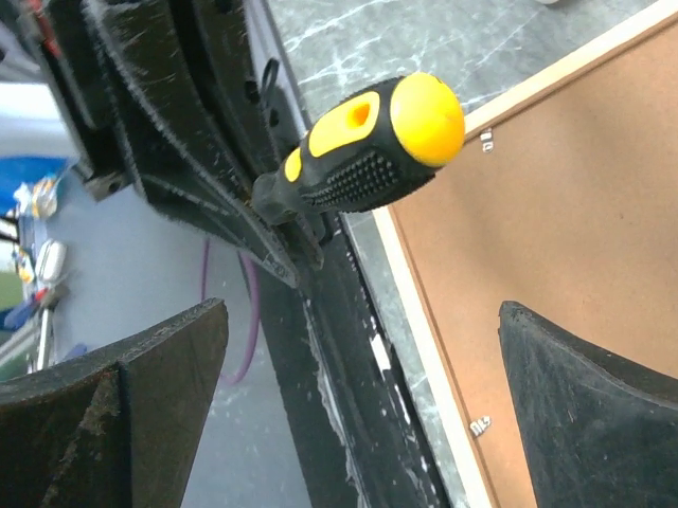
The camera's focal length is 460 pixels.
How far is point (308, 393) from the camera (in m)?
0.415
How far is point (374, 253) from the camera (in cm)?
41.1
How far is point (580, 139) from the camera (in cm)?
33.7
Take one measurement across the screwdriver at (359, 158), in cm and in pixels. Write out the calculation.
True size: about 2.8 cm
Opposite edges: (329, 110), (387, 203)
Apparent size = sqrt((387 - 329)^2 + (203 - 110)^2) = 110 px
